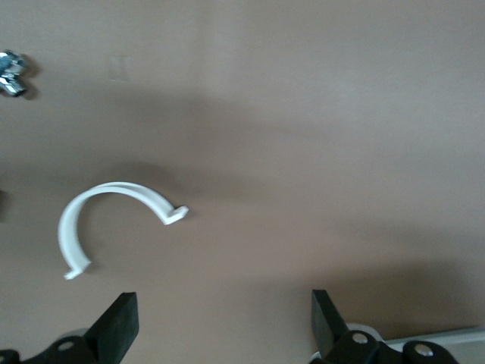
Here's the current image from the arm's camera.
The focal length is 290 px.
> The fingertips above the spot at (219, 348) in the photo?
Yes.
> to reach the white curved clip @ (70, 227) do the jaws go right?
no
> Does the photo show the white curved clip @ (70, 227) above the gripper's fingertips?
Yes.
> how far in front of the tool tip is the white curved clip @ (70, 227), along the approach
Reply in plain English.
The axial distance from the jaws to the white curved clip @ (70, 227) is 9.3 inches.
